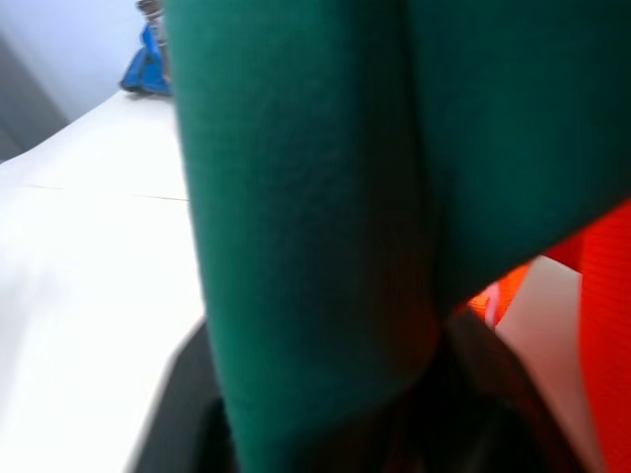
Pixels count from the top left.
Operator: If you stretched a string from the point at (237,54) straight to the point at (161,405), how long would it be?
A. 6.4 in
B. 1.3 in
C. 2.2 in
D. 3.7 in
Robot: C
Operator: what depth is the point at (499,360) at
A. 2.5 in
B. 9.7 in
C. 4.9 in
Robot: A
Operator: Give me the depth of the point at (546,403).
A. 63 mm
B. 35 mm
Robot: A
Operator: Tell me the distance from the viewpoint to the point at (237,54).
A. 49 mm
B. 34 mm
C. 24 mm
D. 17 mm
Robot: A
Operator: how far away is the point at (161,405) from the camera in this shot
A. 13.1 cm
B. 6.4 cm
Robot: B
